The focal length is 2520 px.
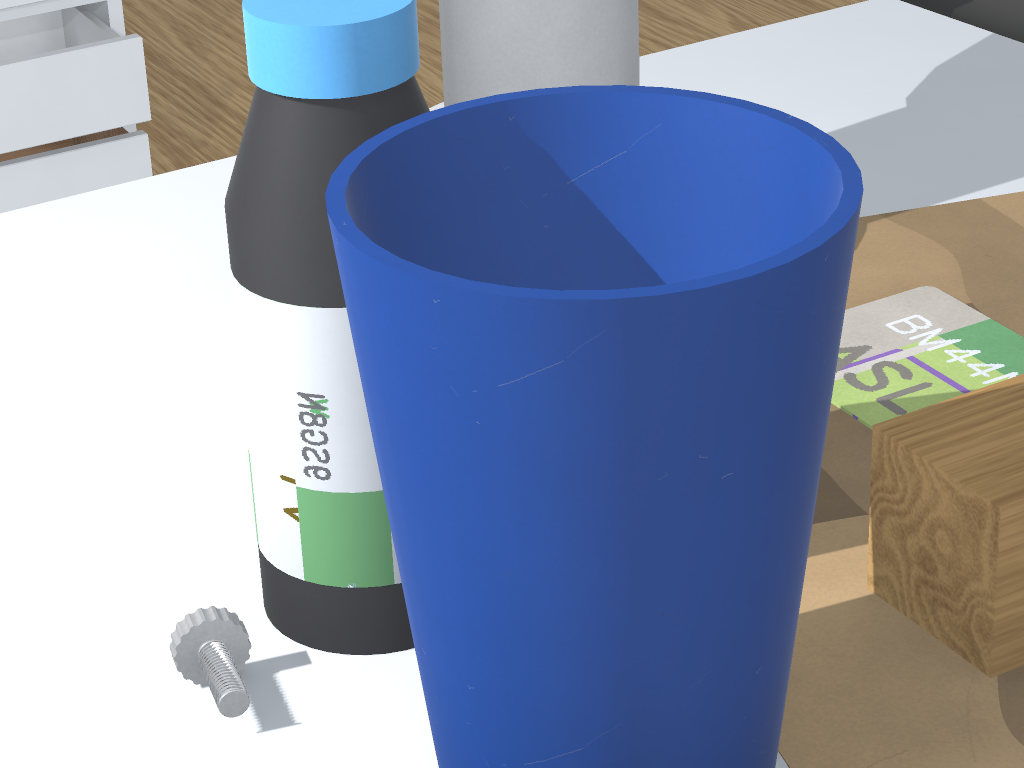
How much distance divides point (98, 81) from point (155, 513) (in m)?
1.713

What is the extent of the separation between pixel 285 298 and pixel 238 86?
2.191 m

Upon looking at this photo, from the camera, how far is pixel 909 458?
461 millimetres

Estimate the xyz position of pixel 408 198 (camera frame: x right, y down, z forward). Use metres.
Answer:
(-0.017, -0.030, 0.411)

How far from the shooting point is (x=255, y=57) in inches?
16.97

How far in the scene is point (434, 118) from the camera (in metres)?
0.412

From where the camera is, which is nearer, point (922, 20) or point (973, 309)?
point (973, 309)

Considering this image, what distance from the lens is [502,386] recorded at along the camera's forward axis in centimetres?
36.1

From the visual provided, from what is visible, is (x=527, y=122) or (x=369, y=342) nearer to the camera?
(x=369, y=342)

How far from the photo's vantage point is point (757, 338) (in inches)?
14.24

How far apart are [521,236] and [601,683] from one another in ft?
0.267

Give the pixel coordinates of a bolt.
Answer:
[214,655]

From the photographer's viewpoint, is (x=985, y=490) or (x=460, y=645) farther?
(x=985, y=490)

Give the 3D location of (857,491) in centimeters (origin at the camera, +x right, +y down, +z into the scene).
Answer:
(7.1, 2.2, 51.8)

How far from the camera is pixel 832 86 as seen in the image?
2.363ft

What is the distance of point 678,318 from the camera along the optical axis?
353 mm

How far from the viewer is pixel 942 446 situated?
461mm

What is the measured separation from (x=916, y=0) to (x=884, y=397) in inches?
4.64
